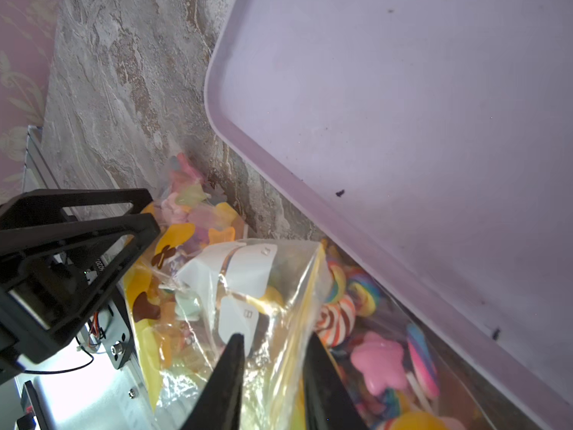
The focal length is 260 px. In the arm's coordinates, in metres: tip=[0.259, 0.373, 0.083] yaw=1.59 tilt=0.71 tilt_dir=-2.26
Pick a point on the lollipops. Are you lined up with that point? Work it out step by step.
Lollipops: at (337, 317)
Going straight down, the gripper lands at: (273, 346)
Offset right in the image ≈ 0.010 m
Offset up in the image ≈ -0.005 m (measured in the arm's xy plane; from this camera angle, the point appears above the landing spot)
Image right, in the arm's axes = (cos(yaw), sin(yaw)) = (cos(1.59), sin(1.59)) = (-0.019, 1.000)
Image up, in the arm's axes = (-sin(yaw), cos(yaw)) = (-1.000, -0.019)
Move = offset right × image right + offset up × image up = 0.010 × (-0.019, 1.000) + (-0.005) × (-1.000, -0.019) = (0.005, 0.010) m
New position = tip + move = (0.259, 0.373) + (0.005, 0.010) = (0.264, 0.383) m
Distance to move = √(0.005² + 0.010²) = 0.011 m
Lined up (within 0.02 m)? 0.011 < 0.02, so yes
